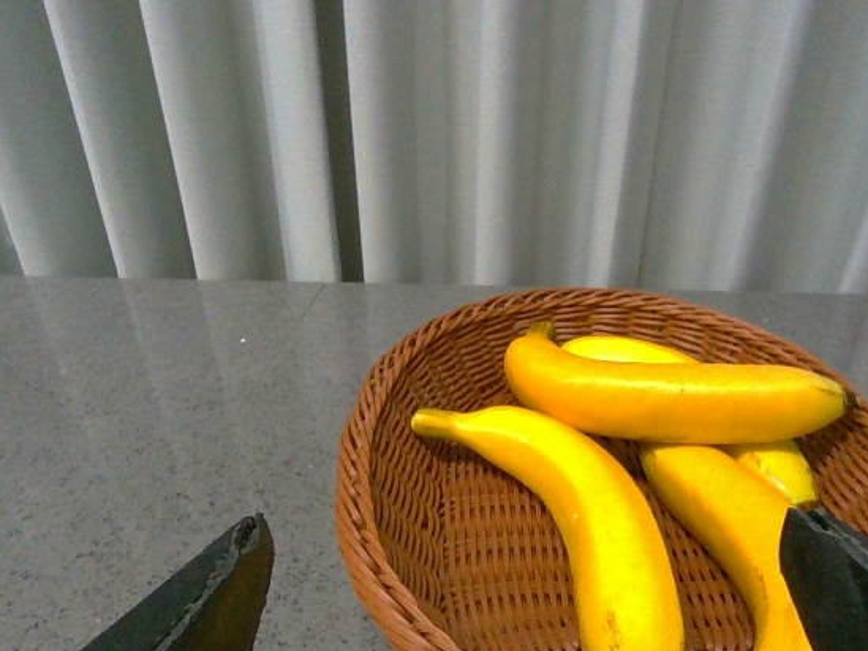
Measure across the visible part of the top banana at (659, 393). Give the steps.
Physical size ≈ 17.2 cm
Edges: (504, 366), (828, 424)
Size in the image = sqrt((828 - 504)^2 + (424 - 366)^2) = 329 px
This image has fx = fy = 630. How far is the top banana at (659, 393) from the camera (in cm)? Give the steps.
Distance = focal length * physical size / size in the image = 630 * 17.2 / 329 = 32.9 cm
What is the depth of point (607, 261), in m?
0.649
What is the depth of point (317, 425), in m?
0.413
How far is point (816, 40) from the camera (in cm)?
54.3
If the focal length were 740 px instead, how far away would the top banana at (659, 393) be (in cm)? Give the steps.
Distance = focal length * physical size / size in the image = 740 * 17.2 / 329 = 38.7 cm
